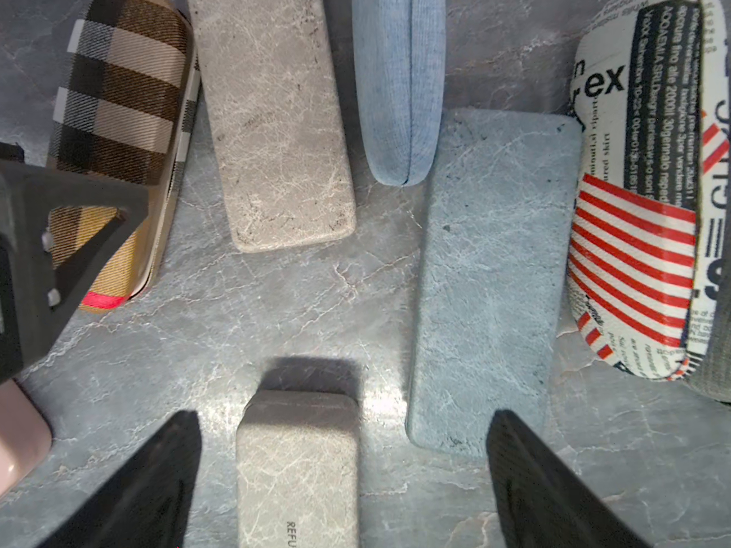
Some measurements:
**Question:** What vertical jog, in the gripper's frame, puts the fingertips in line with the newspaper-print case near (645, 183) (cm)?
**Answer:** Move 3.0 cm up.

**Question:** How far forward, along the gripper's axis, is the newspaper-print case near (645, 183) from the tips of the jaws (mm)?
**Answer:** Close to 86 mm.

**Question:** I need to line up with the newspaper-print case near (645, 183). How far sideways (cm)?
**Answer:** Close to 12.6 cm right.

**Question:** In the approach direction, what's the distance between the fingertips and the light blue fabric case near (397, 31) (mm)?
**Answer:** About 109 mm.

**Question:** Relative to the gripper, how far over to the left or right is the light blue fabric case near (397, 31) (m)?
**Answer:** Should be 0.023 m right.

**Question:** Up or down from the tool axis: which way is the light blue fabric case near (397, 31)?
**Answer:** Go up.

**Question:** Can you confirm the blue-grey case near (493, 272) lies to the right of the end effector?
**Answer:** yep

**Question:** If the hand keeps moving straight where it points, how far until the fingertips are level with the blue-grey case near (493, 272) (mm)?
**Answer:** That'd be 92 mm.

